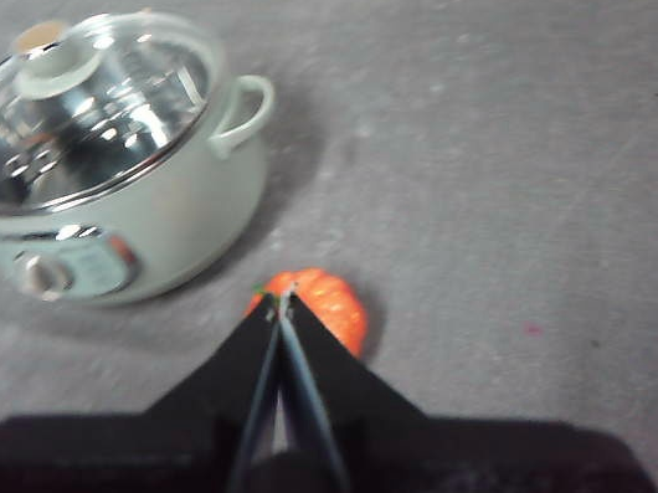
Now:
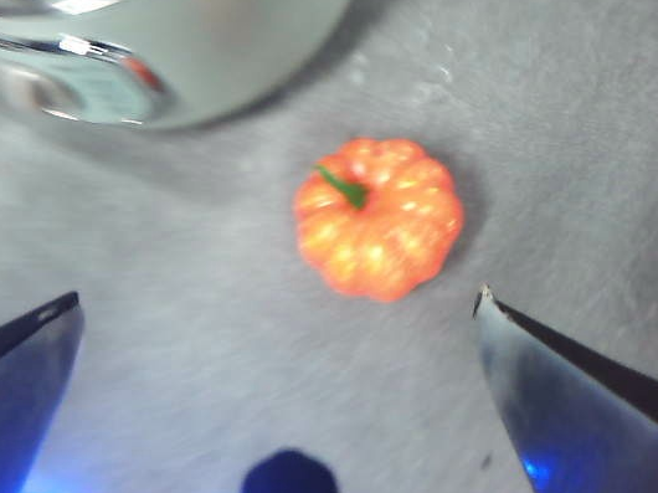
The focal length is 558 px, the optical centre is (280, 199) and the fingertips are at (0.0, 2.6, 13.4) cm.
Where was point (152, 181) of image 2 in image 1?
[128, 347]
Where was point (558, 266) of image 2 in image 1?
[441, 345]
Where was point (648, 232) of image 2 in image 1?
[494, 310]
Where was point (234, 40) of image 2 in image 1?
[183, 219]
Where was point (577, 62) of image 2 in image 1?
[421, 213]
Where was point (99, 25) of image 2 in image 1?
[89, 214]
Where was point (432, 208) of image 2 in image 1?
[339, 305]
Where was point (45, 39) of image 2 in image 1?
[48, 229]
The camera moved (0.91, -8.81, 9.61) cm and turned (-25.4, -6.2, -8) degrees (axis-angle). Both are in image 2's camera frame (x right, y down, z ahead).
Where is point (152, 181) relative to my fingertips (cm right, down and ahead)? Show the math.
In image 1: (128, 347)
Lens distortion: small
With the camera's turn undone = (128, 347) rotated by (25.4, 6.2, 8) degrees = (192, 77)
Disparity in y = 77 - 181 = -104 px
Pixels from centre = 77 - 199 = -122 px
Depth = (focal length * move down - pixels from centre * move ahead) / disparity = (558 * (-8.81) - (-122) * 9.61) / (-104) = (-4915.98 - (-1172.42)) / (-104) = -3743.56 / (-104) = 36.0 cm
Right of the camera = (x - centre x) * depth / focal length = (152 - 280) * 36.0 / 558 = -8.3 cm
Down from the camera = (y - centre y) * depth / focal length = (181 - 199) * 36.0 / 558 = -1.2 cm
From the fingertips = (right, down, depth) - fingertips = (-8.3, -1.2, 36.0) - (0.0, 2.6, 13.4) = (-8.3, -3.8, 22.6) cm
Between the fingers? no
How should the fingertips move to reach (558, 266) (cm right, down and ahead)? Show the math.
In image 1: (441, 345)
Lens distortion: small
With the camera's turn undone = (441, 345) rotated by (25.4, 6.2, 8) degrees = (500, 120)
Disparity in y = 120 - 266 = -146 px
Pixels from centre = 120 - 199 = -79 px
Depth = (focal length * move down - pixels from centre * move ahead) / disparity = (558 * (-8.81) - (-79) * 9.61) / (-146) = (-4915.98 - (-759.19)) / (-146) = -4156.79 / (-146) = 28.5 cm
Right of the camera = (x - centre x) * depth / focal length = (558 - 280) * 28.5 / 558 = 14.2 cm
Down from the camera = (y - centre y) * depth / focal length = (266 - 199) * 28.5 / 558 = 3.4 cm
From the fingertips = (right, down, depth) - fingertips = (14.2, 3.4, 28.5) - (0.0, 2.6, 13.4) = (14.2, 0.8, 15.1) cm
Between the fingers? no
